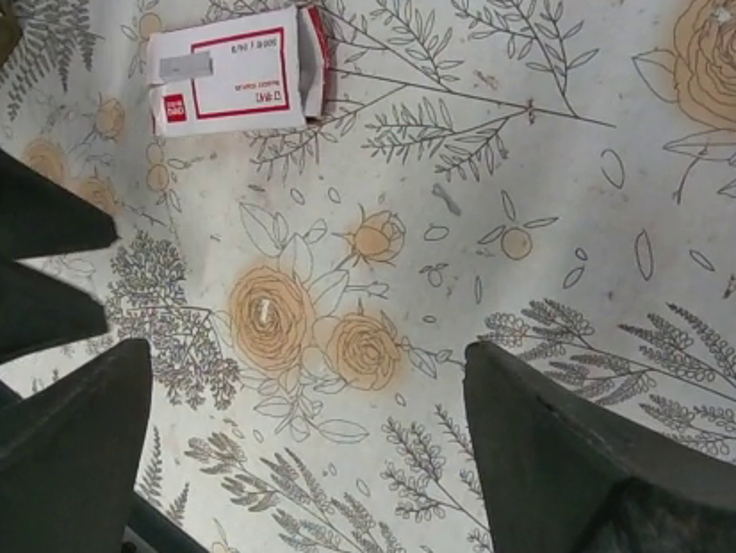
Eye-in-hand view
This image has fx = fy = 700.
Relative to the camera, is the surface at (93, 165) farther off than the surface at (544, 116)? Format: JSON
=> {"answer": true}
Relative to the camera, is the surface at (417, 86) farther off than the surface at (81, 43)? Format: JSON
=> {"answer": false}
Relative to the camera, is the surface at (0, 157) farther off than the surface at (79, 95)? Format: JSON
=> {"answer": false}
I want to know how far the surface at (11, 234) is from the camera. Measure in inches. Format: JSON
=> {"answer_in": 10.4}
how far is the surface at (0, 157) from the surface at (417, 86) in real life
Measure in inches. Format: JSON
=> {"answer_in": 6.2}
